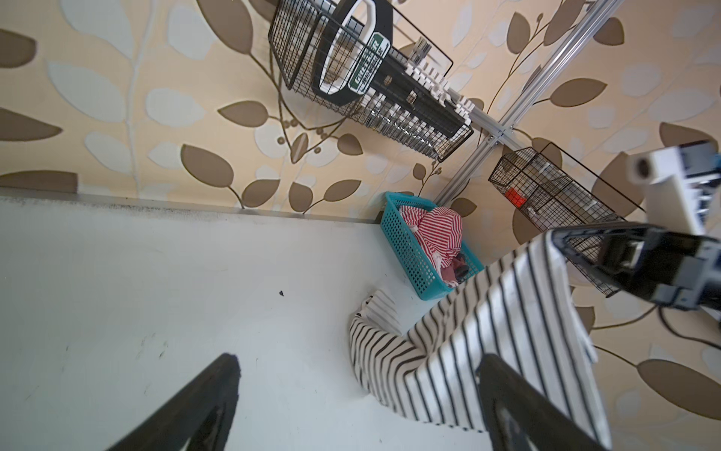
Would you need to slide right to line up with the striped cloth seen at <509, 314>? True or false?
True
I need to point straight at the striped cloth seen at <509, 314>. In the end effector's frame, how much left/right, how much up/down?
16.7 cm to the right and 11.7 cm down
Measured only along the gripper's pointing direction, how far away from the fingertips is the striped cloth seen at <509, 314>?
Roughly 14.3 cm
